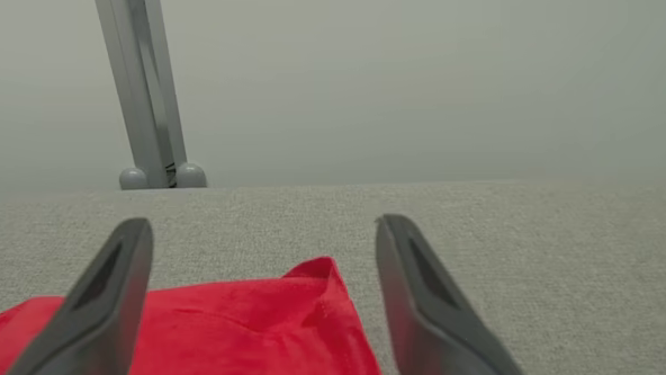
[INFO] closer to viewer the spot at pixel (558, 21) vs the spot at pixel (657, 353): the spot at pixel (657, 353)
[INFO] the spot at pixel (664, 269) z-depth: 33.5 centimetres
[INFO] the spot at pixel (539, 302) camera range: 30.6 centimetres
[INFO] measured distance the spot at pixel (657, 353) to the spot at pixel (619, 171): 48.8 centimetres
